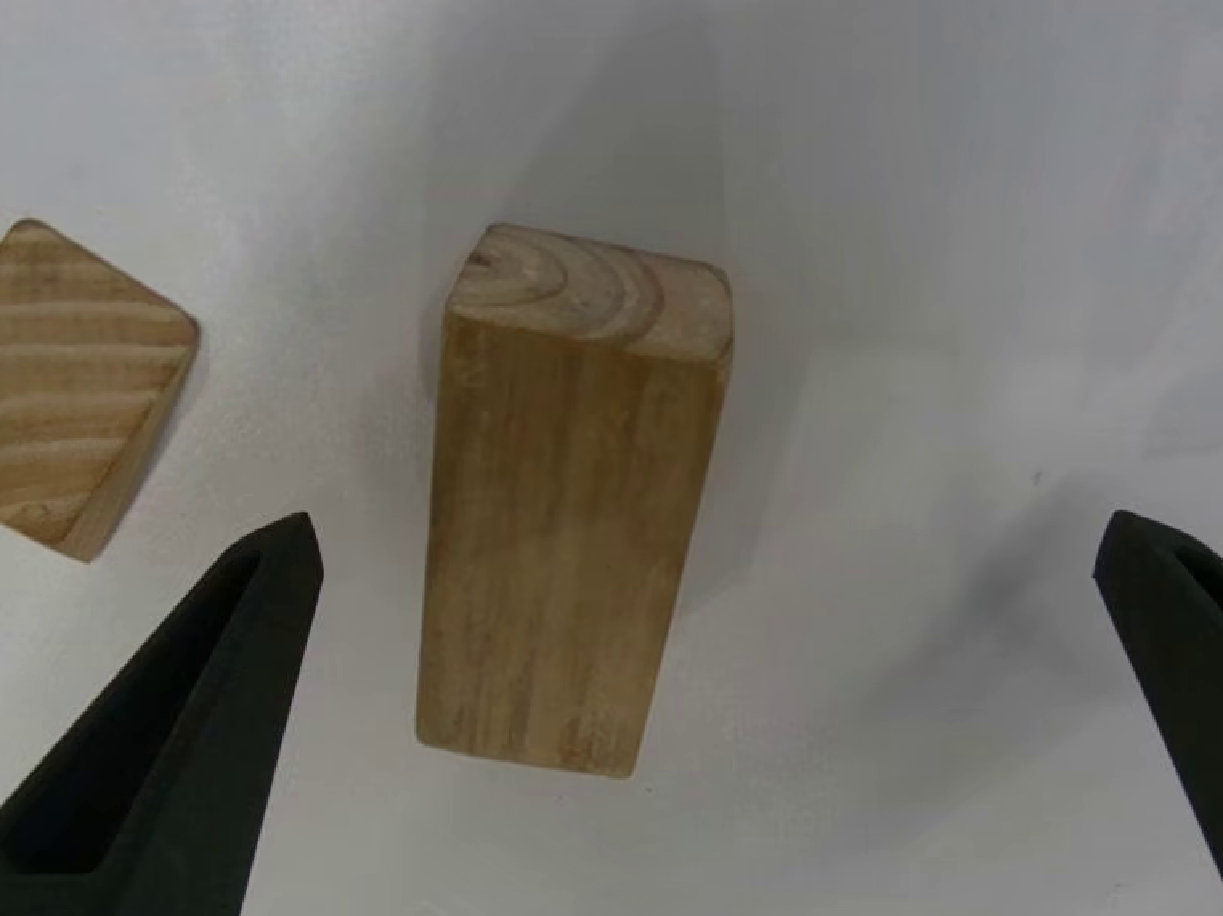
gripper opening for the oblong block at (x=568, y=512):
29mm
Euclidean the oblong block at (x=568, y=512)–the wedge at (x=31, y=387):
72mm
the oblong block at (x=568, y=512) longest dimension:
65mm
